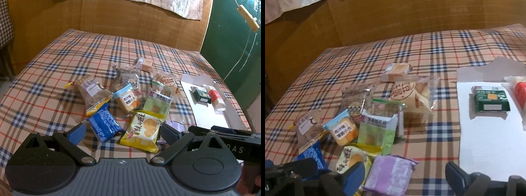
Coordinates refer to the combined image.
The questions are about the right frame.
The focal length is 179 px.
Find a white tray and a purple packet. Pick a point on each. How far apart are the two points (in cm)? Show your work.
White tray: pixel (502, 147), depth ≈ 22.5 cm
Purple packet: pixel (390, 176), depth ≈ 20.9 cm
Offset in the image plane ≈ 15.9 cm
Depth offset = 22.5 − 20.9 = 1.6 cm
Distance = √(offset in the image plane² + depth offset²) = √(15.9² + 1.6²) = 16.0 cm
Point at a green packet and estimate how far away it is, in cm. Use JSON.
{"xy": [490, 102], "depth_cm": 25.9}
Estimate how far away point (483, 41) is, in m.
0.452
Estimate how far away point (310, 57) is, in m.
0.821
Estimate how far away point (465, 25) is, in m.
0.735
